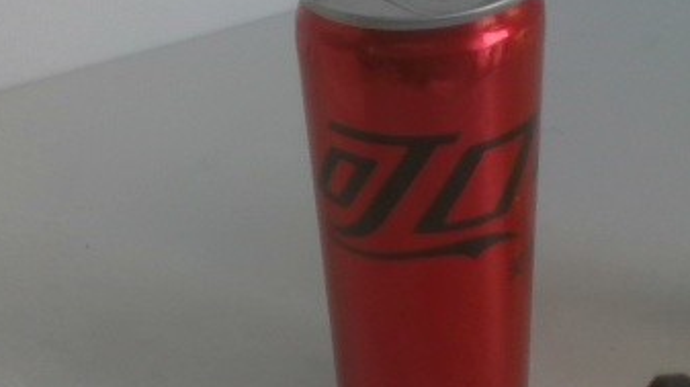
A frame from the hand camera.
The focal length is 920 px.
> What's the distance from my viewpoint to the point at <97, 244>? Tell me briefly.
About 0.388 metres.
> Using depth, how far is the point at <97, 244> from the point at <480, 44>? Answer in a sentence.
My estimate is 0.245 metres.
> What is the distance between the camera and the point at <265, 256>? Answer in a sentence.
It's about 0.370 metres away.
> Which of the two, the point at <533, 95> or the point at <666, 273>, is further from the camera? Answer in a sentence.
My answer is the point at <666, 273>.
> Compute the depth of the point at <230, 199> in camera coordinates. Tell me briefly.
Close to 0.408 metres.
> Does the point at <433, 383> lie farther from the camera than the point at <480, 44>?
yes
